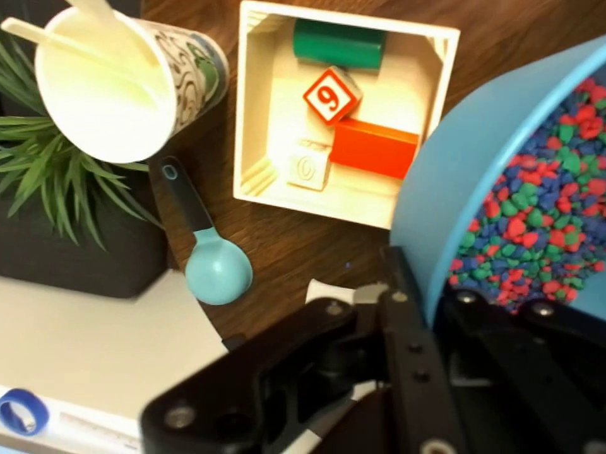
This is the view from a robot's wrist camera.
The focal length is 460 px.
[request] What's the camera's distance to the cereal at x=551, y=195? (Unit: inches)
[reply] 8.2 in.
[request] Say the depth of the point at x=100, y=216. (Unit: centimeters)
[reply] 104.5 cm.
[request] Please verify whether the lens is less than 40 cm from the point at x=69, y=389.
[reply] No.
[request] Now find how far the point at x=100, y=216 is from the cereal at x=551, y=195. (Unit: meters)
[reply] 1.008 m.
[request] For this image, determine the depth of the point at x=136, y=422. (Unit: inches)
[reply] 34.7 in.
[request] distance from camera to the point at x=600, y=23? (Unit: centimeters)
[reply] 29.3 cm.
